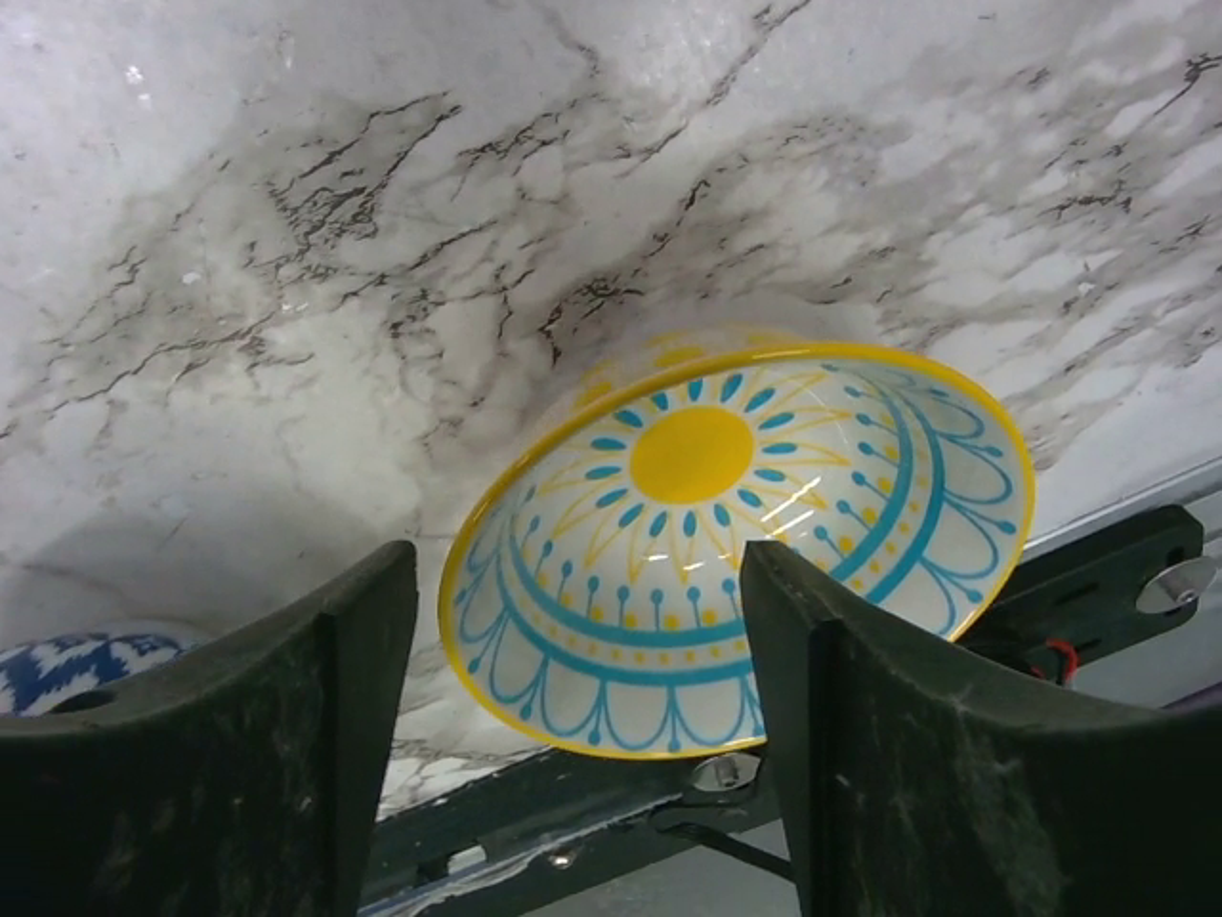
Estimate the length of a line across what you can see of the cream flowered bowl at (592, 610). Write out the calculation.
Physical size ~ 11.4 cm
Edge pixels: (464, 681), (991, 399)
Apparent size = sqrt((991 - 464)**2 + (681 - 399)**2) = 598 px
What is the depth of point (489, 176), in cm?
14.5
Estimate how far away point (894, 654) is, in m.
0.087
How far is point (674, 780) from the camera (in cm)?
31.1
